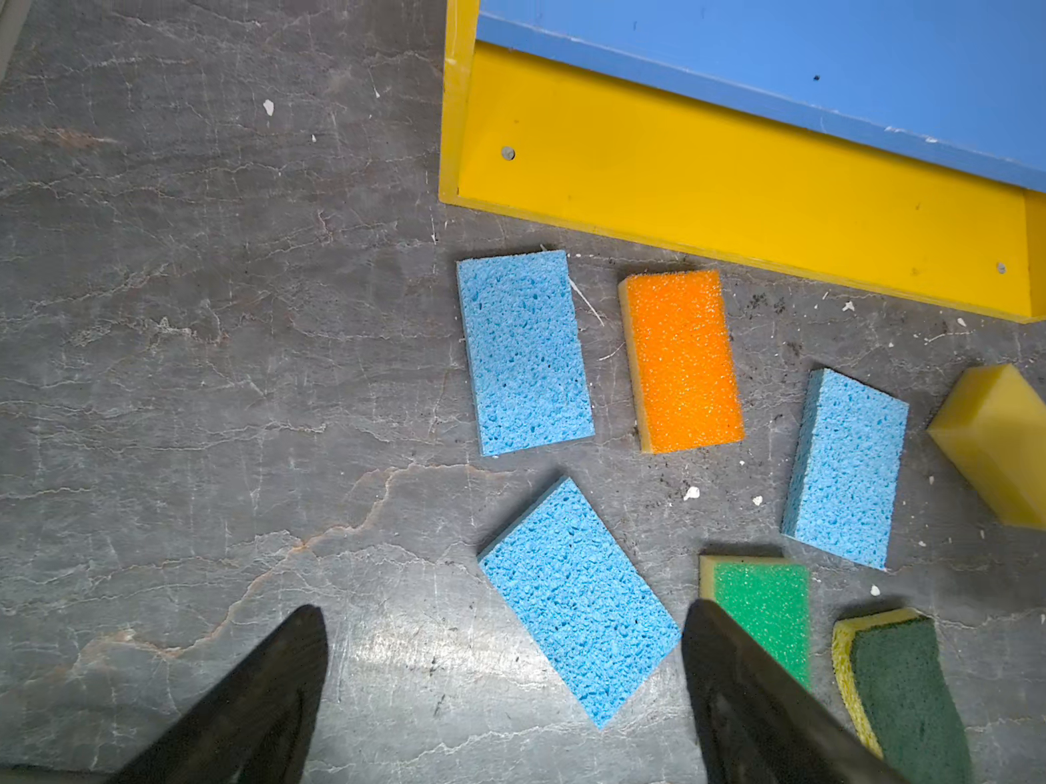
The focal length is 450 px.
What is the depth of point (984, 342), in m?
0.379
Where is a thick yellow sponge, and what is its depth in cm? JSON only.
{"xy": [1003, 437], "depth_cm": 33.3}
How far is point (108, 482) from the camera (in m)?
0.256
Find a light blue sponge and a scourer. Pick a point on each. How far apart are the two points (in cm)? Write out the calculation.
Light blue sponge: at (838, 509), depth ≈ 31.9 cm
Scourer: at (674, 312), depth ≈ 30.8 cm
Difference in the image plane ≈ 17.8 cm
Depth difference = 31.9 - 30.8 = 1.1 cm
Distance = √(difference in the image plane² + depth difference²) = √(17.8² + 1.1²) = 17.8 cm
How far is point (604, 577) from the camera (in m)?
0.281
